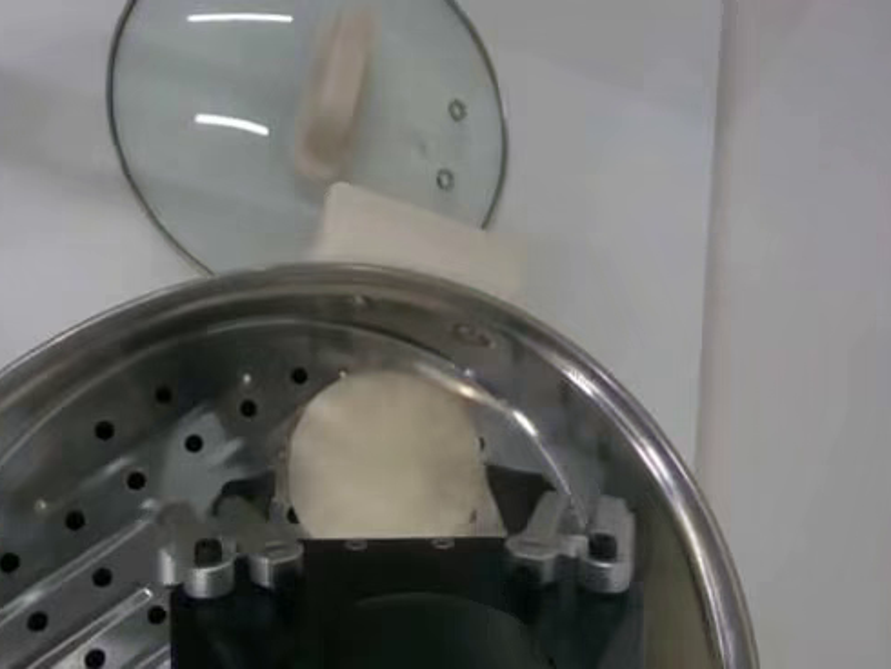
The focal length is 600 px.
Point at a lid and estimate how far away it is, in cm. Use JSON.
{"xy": [213, 66], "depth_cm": 41.2}
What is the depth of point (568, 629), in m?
0.137
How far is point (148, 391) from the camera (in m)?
0.230
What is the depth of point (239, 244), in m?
0.397
